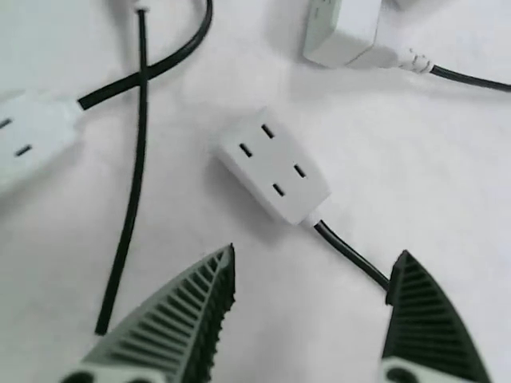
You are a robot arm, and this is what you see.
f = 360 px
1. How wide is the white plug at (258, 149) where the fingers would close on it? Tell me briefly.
The physical width of the white plug at (258, 149) comes out to 0.031 m.
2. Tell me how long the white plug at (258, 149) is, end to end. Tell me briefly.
The longest side of the white plug at (258, 149) is approximately 0.054 m.
